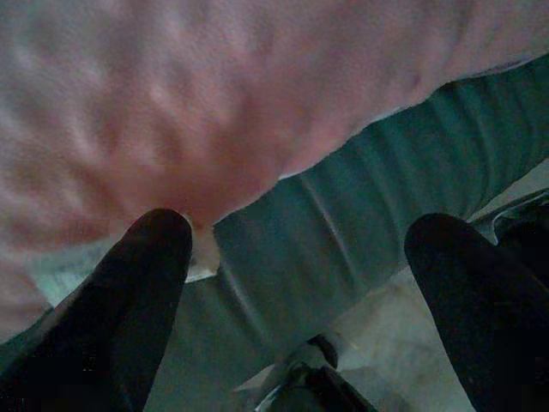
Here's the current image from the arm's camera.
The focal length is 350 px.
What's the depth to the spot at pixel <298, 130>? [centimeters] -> 12.2 cm.
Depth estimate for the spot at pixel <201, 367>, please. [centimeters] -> 17.9 cm.
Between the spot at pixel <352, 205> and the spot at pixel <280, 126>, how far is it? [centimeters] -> 7.2 cm.
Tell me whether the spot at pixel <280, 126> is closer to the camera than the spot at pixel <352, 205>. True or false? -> True.
